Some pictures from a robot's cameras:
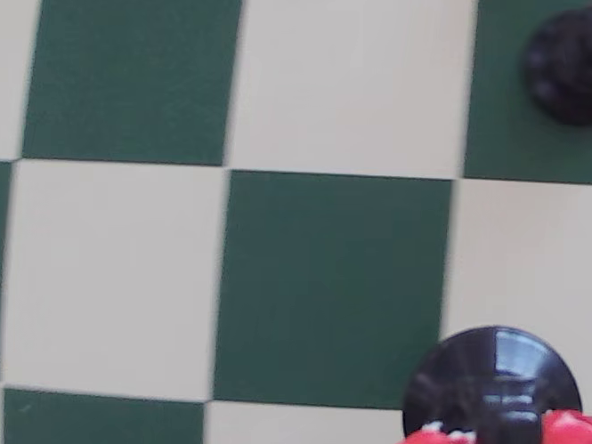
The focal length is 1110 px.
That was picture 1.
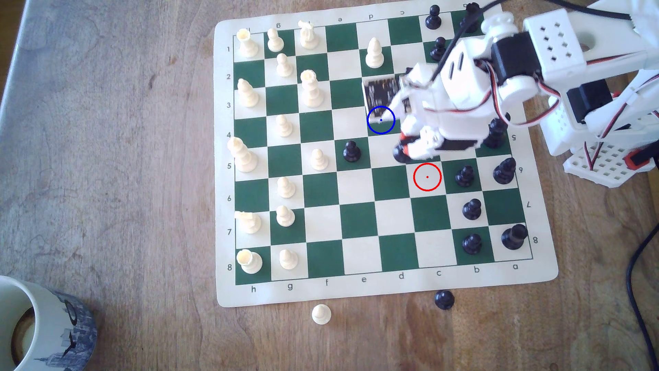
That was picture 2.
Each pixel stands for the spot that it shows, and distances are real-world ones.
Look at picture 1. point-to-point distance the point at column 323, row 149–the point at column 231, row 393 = 0.042 m
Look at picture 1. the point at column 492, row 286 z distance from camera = 0.171 m
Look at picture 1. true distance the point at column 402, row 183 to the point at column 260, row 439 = 0.047 m
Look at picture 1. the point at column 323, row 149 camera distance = 0.175 m
